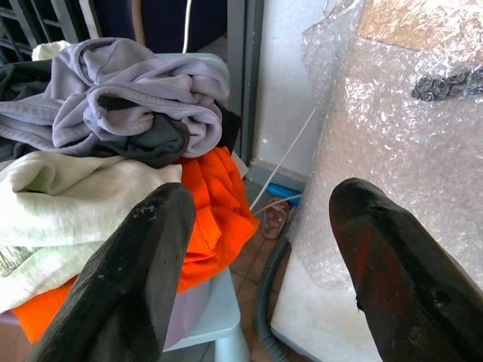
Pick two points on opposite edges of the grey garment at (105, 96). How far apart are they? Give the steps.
Actual size ≈ 21.6 cm
Edge pixels: (31, 96), (227, 98)
Size in pixels = √((227 - 31)² + (98 - 96)²) = 196 px
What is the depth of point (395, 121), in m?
0.256
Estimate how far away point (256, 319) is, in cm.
85.4
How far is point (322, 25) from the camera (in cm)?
27.3
